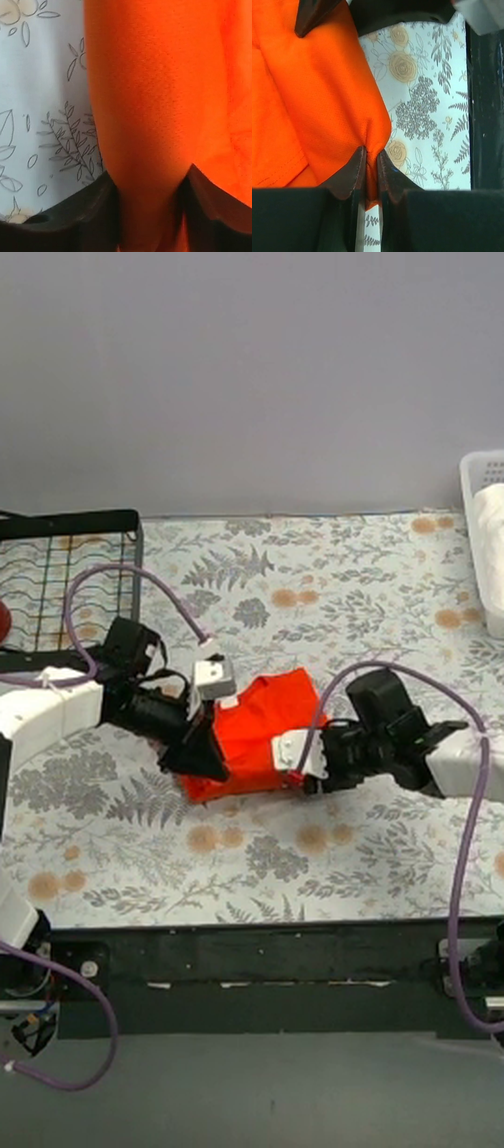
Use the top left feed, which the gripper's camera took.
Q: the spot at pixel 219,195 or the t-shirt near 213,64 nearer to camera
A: the spot at pixel 219,195
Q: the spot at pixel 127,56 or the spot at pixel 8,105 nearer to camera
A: the spot at pixel 127,56
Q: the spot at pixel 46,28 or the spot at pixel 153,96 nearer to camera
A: the spot at pixel 153,96
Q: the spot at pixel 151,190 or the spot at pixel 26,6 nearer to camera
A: the spot at pixel 151,190
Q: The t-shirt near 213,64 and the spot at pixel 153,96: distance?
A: about 2.7 inches
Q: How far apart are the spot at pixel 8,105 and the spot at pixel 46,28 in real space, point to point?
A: about 1.6 inches
